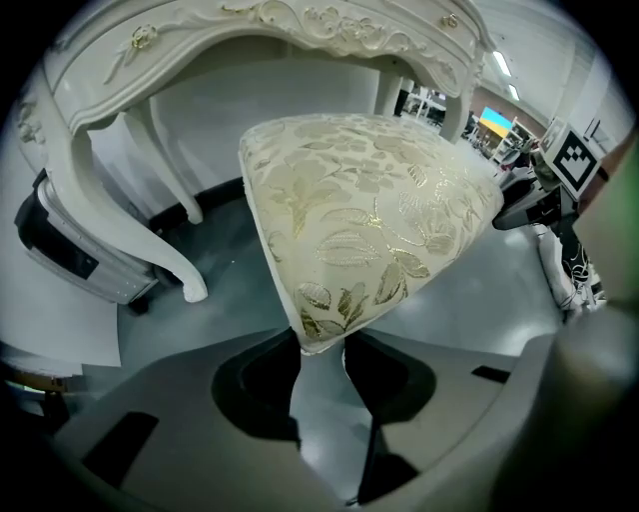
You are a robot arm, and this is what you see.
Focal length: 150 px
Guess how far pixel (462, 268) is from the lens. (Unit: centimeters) 54.0 cm
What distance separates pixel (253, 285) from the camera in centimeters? 47.3 cm
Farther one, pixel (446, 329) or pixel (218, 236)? Pixel (218, 236)
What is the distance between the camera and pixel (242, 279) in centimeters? 47.9 cm
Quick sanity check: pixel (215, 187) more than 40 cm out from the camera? Yes
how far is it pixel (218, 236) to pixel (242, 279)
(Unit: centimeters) 23.2 cm
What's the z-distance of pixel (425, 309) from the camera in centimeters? 45.9 cm
